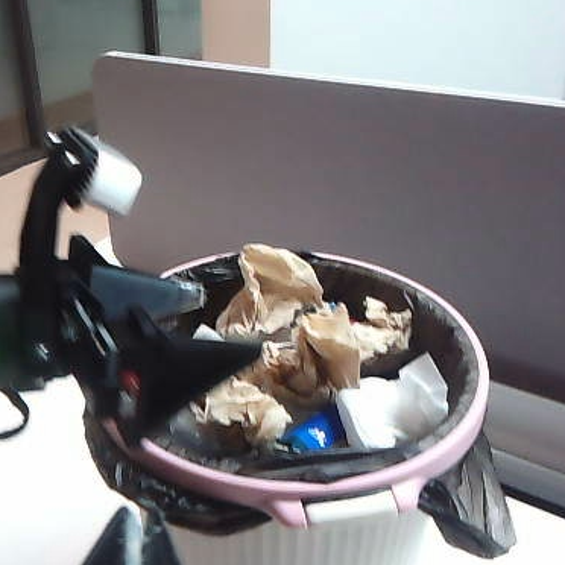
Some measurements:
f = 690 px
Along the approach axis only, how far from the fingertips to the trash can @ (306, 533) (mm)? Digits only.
171

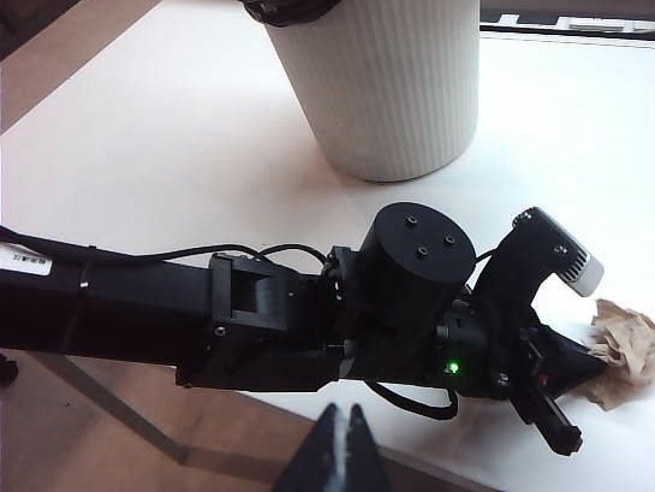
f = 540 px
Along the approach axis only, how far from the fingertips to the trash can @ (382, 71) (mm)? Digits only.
397

